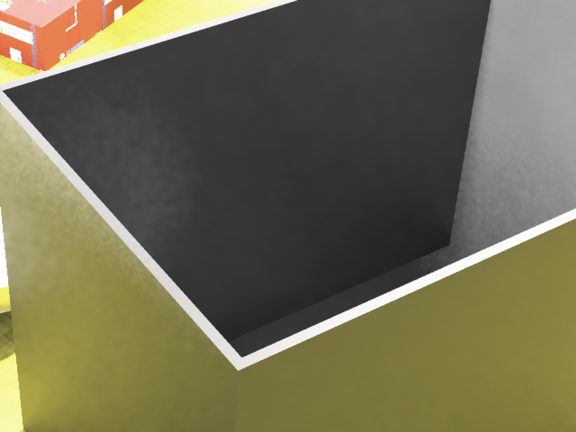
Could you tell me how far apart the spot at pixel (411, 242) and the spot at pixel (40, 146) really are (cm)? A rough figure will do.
Somewhere around 33cm.
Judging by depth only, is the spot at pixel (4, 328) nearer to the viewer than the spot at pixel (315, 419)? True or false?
false
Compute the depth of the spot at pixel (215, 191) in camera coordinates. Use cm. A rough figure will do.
It's 71cm away.
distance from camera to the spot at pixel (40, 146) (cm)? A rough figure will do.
The camera is 56cm from the spot at pixel (40, 146).
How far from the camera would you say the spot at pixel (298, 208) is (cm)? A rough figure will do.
75cm, roughly.
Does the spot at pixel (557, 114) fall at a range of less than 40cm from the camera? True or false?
false
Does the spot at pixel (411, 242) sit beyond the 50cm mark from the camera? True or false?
true
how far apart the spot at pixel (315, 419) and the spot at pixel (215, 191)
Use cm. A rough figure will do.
My estimate is 22cm.
